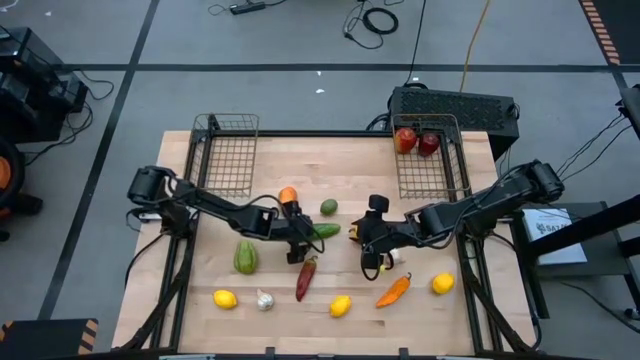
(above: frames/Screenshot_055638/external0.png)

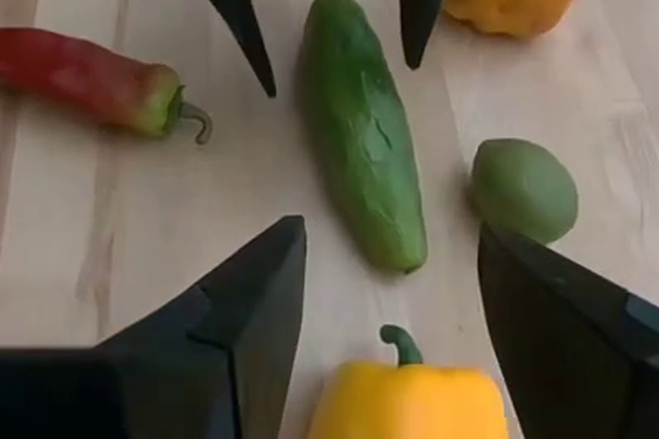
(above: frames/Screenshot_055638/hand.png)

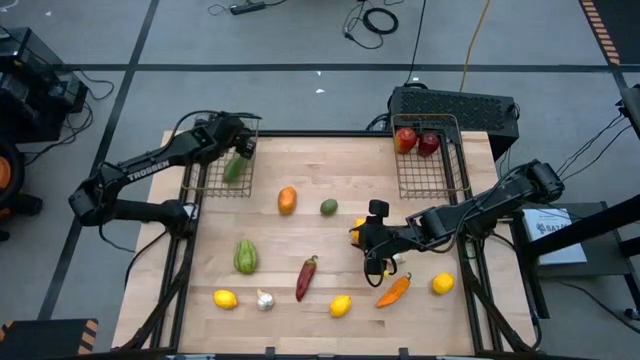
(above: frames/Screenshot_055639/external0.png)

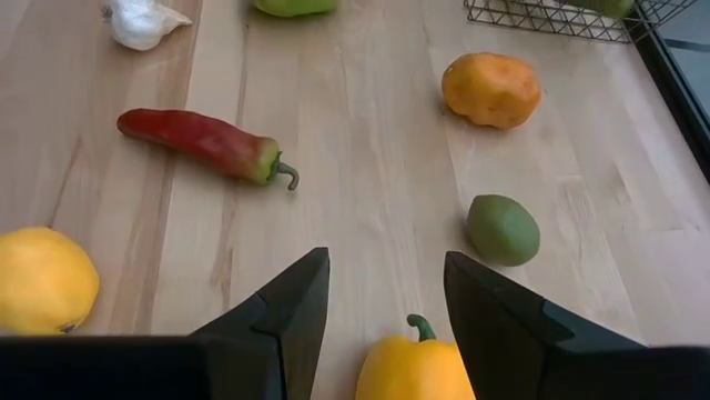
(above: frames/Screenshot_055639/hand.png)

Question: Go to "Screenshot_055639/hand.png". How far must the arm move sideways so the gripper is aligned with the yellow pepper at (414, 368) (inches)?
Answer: right by 0.7

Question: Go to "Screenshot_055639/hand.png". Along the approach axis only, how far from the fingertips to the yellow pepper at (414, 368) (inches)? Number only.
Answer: 1.9

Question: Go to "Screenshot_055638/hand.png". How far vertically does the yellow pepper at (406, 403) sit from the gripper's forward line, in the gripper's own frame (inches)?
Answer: down by 3.6

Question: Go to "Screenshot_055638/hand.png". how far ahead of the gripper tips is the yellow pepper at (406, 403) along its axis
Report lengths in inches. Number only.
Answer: 1.8

